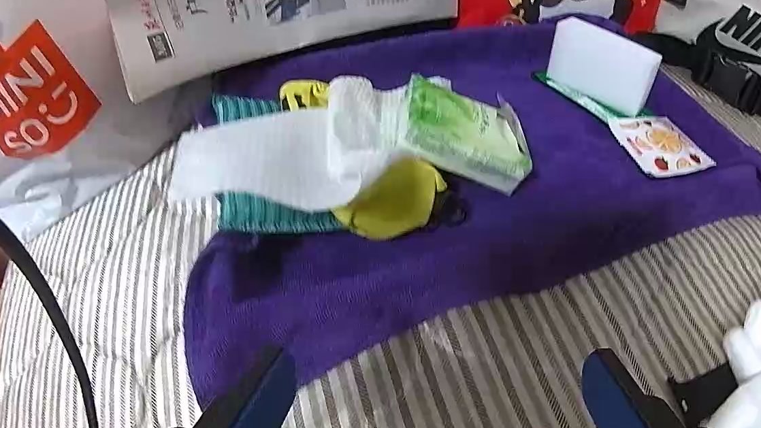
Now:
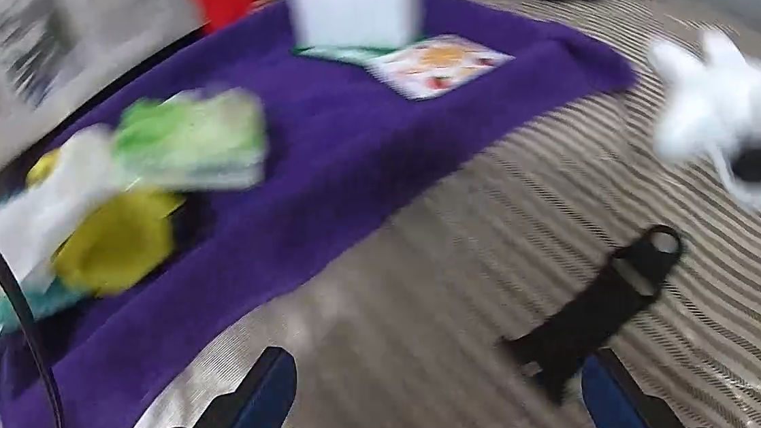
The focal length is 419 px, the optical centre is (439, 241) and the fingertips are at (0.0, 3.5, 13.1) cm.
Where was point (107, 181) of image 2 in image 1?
[403, 144]
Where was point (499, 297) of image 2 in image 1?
[672, 347]
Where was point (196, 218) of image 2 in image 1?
[450, 201]
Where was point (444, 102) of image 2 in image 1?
[666, 185]
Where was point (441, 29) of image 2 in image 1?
[662, 111]
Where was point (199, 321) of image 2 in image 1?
[445, 292]
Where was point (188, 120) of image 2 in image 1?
[476, 118]
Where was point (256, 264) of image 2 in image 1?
[505, 262]
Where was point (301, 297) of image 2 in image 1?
[529, 300]
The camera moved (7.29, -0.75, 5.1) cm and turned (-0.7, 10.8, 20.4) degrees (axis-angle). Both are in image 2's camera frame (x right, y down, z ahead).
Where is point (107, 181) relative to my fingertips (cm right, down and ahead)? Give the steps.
In image 1: (403, 144)
Lens distortion: too large to triangulate
Depth ≈ 13.6 cm
Right of the camera ≈ -14.2 cm
Down from the camera ≈ -2.6 cm
Offset = (right, down, depth) − fingertips = (-14.2, -2.6, 13.6) − (0.0, 3.5, 13.1) = (-14.2, -6.1, 0.5) cm
If I closed now, would that point be between the fingertips? no
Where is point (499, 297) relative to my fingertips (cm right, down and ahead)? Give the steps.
In image 1: (672, 347)
Lens distortion: too large to triangulate
Depth ≈ 15.9 cm
Right of the camera = (x − centre x) × depth ÷ focal length = (499 − 439) × 15.9 ÷ 419 = 2.3 cm
Down from the camera = (y − centre y) × depth ÷ focal length = (297 − 241) × 15.9 ÷ 419 = 2.1 cm
Offset = (right, down, depth) − fingertips = (2.3, 2.1, 15.9) − (0.0, 3.5, 13.1) = (2.3, -1.4, 2.8) cm
If I closed now, would that point be between the fingertips? no
